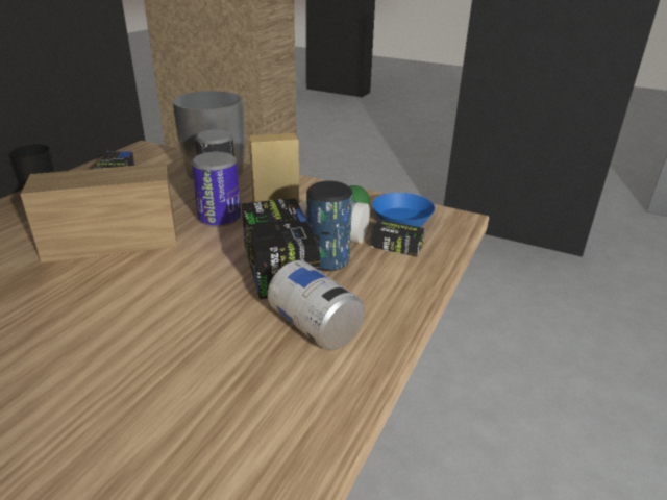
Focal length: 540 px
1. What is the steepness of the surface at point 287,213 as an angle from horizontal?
0°
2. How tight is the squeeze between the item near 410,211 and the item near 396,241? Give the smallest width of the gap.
2.2 centimeters
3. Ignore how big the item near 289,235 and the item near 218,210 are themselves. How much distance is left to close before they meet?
7.4 centimeters
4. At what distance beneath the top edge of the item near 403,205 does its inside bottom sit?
2.4 centimeters
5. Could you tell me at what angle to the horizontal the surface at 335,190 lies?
0°
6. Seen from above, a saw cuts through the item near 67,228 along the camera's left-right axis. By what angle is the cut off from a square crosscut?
73°
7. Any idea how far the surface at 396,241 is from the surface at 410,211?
14.6 centimeters
